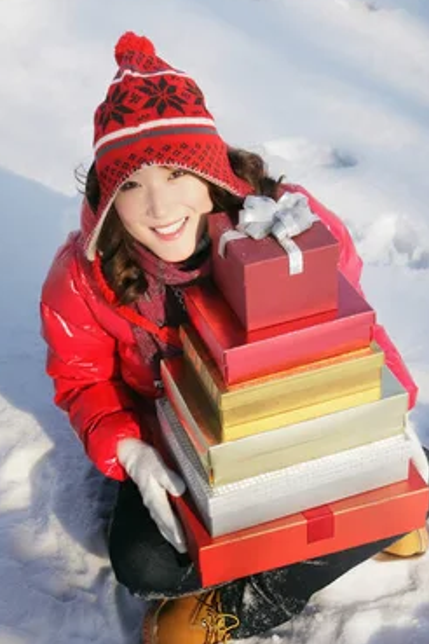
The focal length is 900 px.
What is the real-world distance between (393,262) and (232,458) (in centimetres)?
109

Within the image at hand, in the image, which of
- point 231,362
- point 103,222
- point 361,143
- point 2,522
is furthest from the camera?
point 361,143

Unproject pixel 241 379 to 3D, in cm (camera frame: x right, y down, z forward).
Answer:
(3, 7, 109)

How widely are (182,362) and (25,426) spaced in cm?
59

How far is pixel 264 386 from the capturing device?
1087mm

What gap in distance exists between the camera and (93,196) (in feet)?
4.53

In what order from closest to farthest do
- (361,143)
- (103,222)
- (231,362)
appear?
(231,362), (103,222), (361,143)

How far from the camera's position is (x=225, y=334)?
1092mm

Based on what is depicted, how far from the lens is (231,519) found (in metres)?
1.21

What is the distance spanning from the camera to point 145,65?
4.42 feet

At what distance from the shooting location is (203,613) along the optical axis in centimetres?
140

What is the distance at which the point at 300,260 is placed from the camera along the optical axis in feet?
3.40

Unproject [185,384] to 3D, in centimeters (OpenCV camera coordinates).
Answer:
(-4, 9, 124)

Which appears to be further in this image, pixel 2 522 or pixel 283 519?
pixel 2 522

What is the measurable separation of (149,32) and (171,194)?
1900mm

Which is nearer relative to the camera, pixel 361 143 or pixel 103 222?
pixel 103 222

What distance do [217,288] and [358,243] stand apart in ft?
3.40

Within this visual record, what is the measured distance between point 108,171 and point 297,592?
0.70 m

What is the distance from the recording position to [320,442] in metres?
1.18

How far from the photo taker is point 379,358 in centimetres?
114

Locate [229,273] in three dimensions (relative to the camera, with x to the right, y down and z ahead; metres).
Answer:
(0.02, -0.06, 1.09)

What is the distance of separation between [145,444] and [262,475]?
0.28 meters

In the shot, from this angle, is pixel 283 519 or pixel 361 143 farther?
pixel 361 143
